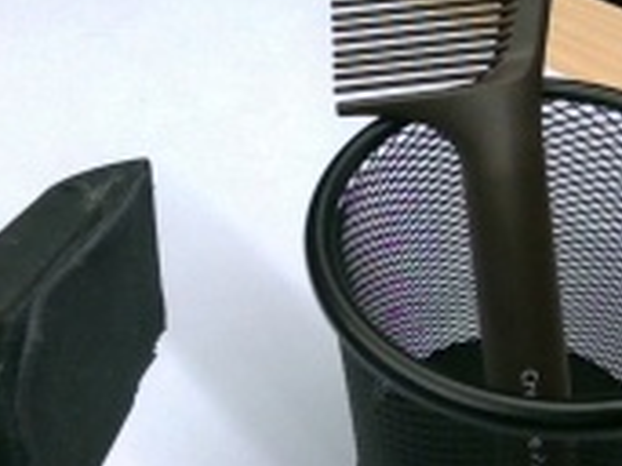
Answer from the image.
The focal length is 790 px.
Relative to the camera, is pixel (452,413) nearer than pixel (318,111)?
Yes
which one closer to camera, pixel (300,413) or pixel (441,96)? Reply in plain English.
Of pixel (300,413) and pixel (441,96), the one in front from the camera's view is pixel (441,96).
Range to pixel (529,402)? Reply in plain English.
From the lens, pixel (529,402) is about 119 mm away.
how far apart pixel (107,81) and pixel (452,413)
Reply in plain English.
Between pixel (107,81) and pixel (452,413), the distance is 295 mm.
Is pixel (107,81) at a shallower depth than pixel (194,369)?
No
